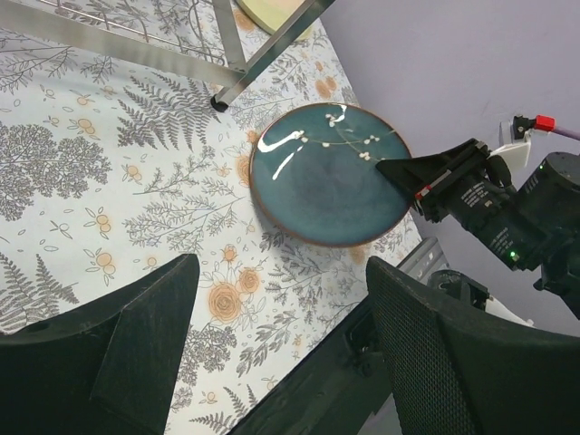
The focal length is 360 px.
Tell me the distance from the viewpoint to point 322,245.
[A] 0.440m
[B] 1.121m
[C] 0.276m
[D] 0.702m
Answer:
[A]
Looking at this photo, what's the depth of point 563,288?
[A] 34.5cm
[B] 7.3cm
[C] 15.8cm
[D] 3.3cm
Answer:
[A]
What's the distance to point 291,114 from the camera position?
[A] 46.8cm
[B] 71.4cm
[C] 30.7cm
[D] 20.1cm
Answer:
[A]
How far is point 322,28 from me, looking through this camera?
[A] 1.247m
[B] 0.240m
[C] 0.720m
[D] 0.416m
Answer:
[C]
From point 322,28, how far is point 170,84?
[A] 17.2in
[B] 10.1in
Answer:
[A]
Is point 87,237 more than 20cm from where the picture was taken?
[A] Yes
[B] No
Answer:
[A]
